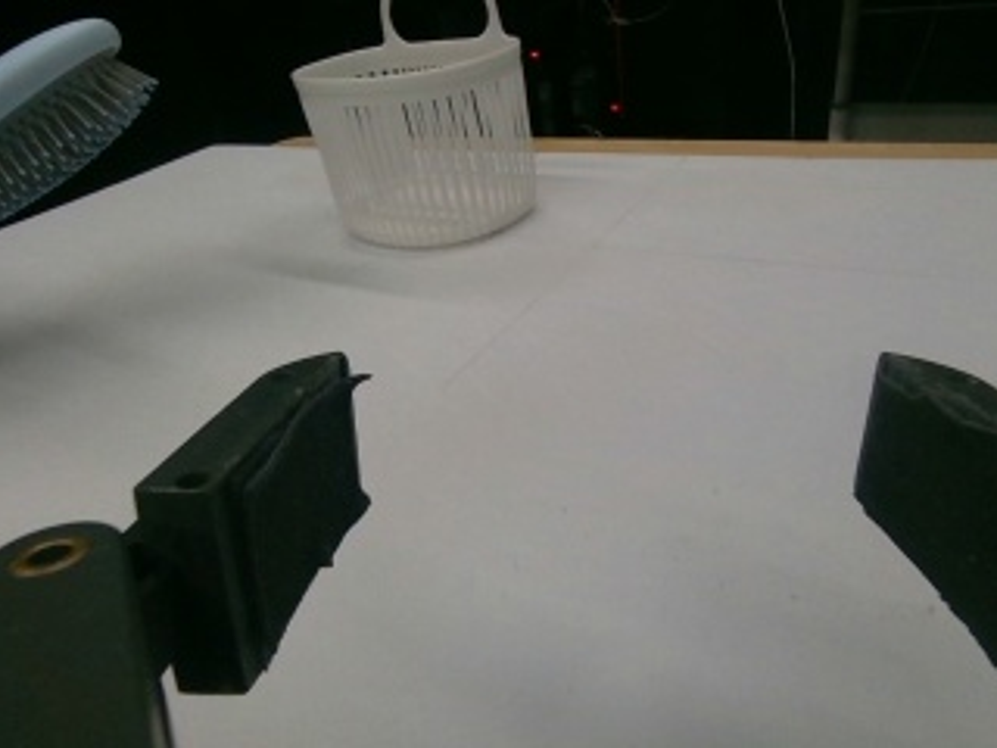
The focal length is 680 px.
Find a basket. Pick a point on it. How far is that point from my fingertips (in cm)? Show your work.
Where the fingertips would meet: at (607, 413), depth ≈ 11.2 cm
Basket: at (425, 132), depth ≈ 34.0 cm
Forward = object depth - fingertip depth = 34.0 - 11.2 = 22.8 cm
Right of the fingertips ≈ -7.3 cm
Down from the fingertips ≈ -12.8 cm
Straight-line distance = sqrt(forward^2 + right^2 + down^2) = sqrt(22.8^2 + (-7.3)^2 + (-12.8)^2) = 27.1 cm
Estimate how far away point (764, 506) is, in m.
0.191
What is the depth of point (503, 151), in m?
0.366
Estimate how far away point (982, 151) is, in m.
0.430
